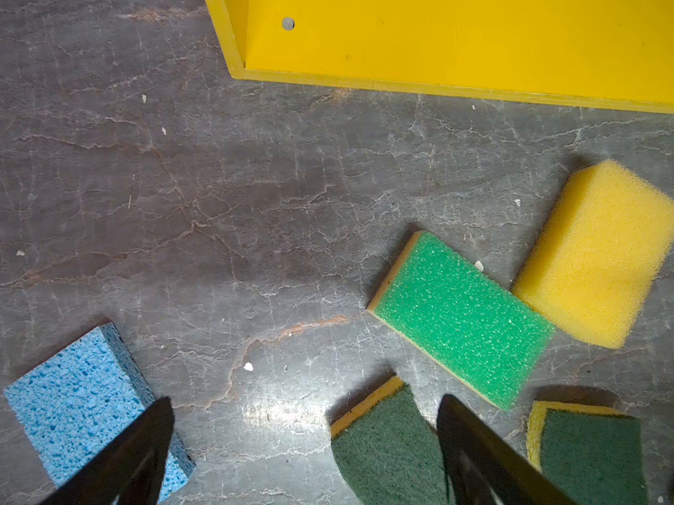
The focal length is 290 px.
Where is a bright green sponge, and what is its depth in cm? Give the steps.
Pixel: (438, 300)
Endpoints: (392, 267), (530, 370)
Size in the image = sqrt((530 - 392)^2 + (370 - 267)^2) = 172 px
True size ≈ 11.7 cm
Depth = focal length * true size / size in the image = 290 * 11.7 / 172 = 19.7 cm
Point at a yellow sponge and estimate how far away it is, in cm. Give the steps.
Pixel: (609, 232)
Endpoints: (561, 327), (639, 177)
Size in the image = sqrt((639 - 561)^2 + (327 - 177)^2) = 169 px
True size ≈ 11.5 cm
Depth = focal length * true size / size in the image = 290 * 11.5 / 169 = 19.7 cm
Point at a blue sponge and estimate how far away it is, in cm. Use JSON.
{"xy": [76, 400], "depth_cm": 19.4}
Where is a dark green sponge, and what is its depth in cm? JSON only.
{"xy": [590, 444], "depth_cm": 19.4}
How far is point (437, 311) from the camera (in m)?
0.20
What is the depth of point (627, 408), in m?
0.22
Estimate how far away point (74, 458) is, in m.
0.19
